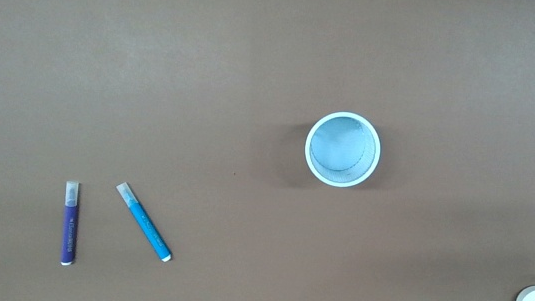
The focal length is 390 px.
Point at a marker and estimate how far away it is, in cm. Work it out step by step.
Position in the image: (129, 199)
Edges: (120, 184), (168, 260)
Size in pixels = √((168 − 120)² + (260 − 184)²) = 90 px
Real size ≈ 13.4 cm
Distance = focal length × real size / size in pixels = 390 × 13.4 / 90 = 58.1 cm
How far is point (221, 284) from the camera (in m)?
0.609
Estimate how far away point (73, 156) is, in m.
0.564
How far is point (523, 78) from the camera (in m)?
0.538
